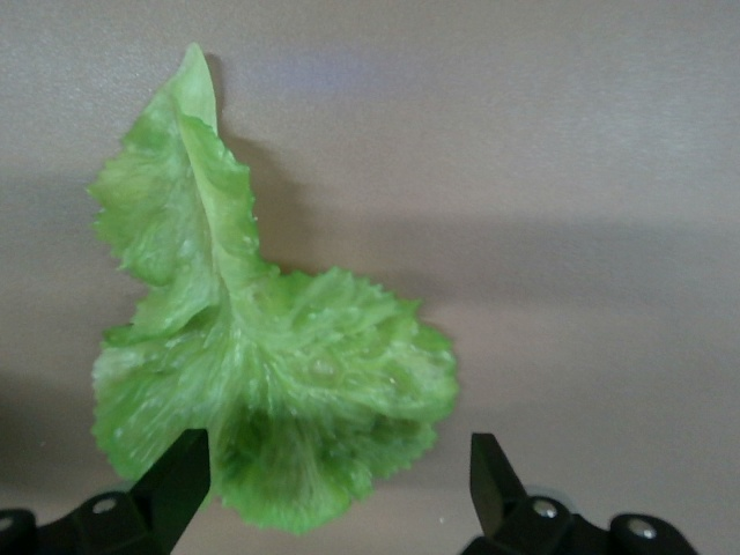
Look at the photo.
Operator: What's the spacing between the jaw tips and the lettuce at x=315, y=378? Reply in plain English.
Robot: The separation between the fingertips and the lettuce at x=315, y=378 measures 0.027 meters.
